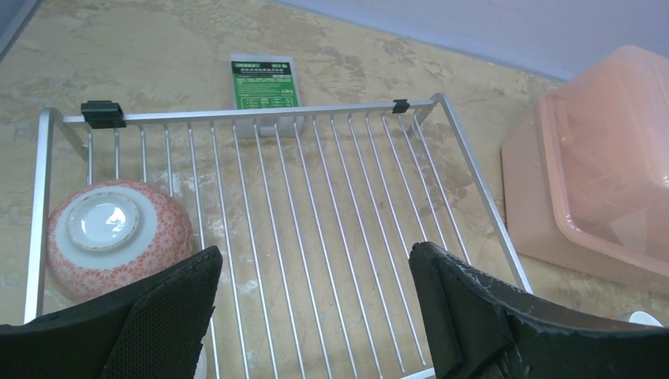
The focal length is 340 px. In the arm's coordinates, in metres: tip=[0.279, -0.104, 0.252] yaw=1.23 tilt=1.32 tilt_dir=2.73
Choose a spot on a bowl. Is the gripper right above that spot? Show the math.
Bowl: pixel (119, 224)
Where the gripper would land: (272, 318)
Gap right in the image ≈ -0.132 m
Gap up in the image ≈ 0.053 m
Image right, in the arm's axes = (cos(yaw), sin(yaw)) = (cos(1.23), sin(1.23)) = (0.334, 0.942)
Image up, in the arm's axes = (-sin(yaw), cos(yaw)) = (-0.942, 0.334)
Move = gap right × image right + gap up × image up = -0.132 × (0.334, 0.942) + 0.053 × (-0.942, 0.334) = (-0.094, -0.107) m
Goal = tip + move = (0.279, -0.104) + (-0.094, -0.107) = (0.185, -0.211) m
Length of the move = √((-0.094)² + (-0.107)²) = 0.142 m
Lined up (within 0.02 m)? 0.142 ≥ 0.02, so no
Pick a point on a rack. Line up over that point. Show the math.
Rack: pixel (314, 204)
Where the gripper would land: (272, 318)
Gap right in the image ≈ 0.038 m
Gap up in the image ≈ 0.132 m
Image right, in the arm's axes = (cos(yaw), sin(yaw)) = (cos(1.23), sin(1.23)) = (0.334, 0.942)
Image up, in the arm's axes = (-sin(yaw), cos(yaw)) = (-0.942, 0.334)
Move = gap right × image right + gap up × image up = 0.038 × (0.334, 0.942) + 0.132 × (-0.942, 0.334) = (-0.112, 0.080) m
Goal = tip + move = (0.279, -0.104) + (-0.112, 0.080) = (0.167, -0.024) m
Length of the move = √((-0.112)² + 0.080²) = 0.138 m
Lined up before the move (within 0.02 m)? 0.138 ≥ 0.02, so no
